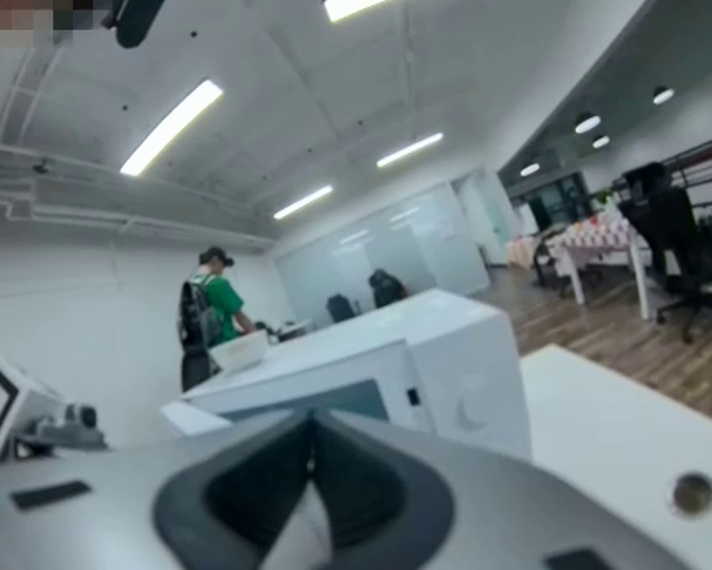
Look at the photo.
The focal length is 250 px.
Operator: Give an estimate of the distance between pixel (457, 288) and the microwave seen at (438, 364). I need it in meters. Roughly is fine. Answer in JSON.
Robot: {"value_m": 5.4}
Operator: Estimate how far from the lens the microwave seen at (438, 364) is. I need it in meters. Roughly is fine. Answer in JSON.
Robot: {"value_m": 0.2}
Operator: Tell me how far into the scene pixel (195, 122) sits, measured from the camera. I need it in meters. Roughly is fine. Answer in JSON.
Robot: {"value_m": 2.5}
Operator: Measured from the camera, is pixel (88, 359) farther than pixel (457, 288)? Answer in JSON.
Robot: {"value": false}
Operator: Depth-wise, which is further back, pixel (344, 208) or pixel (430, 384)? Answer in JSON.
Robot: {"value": "pixel (344, 208)"}
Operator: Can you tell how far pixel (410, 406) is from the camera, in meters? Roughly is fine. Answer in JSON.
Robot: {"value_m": 0.3}
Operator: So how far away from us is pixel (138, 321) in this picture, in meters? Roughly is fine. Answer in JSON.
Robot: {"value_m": 2.4}
